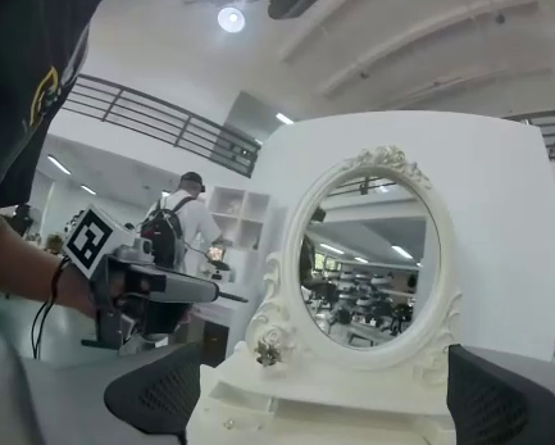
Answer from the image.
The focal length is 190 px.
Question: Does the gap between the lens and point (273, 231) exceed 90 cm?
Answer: yes

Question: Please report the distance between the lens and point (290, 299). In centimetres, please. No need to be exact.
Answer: 52 cm

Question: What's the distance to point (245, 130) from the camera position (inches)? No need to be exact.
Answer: 192 in

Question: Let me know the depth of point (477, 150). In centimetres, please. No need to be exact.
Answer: 59 cm

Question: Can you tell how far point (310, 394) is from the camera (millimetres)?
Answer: 359 mm

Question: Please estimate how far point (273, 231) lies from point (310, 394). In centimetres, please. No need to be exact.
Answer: 182 cm

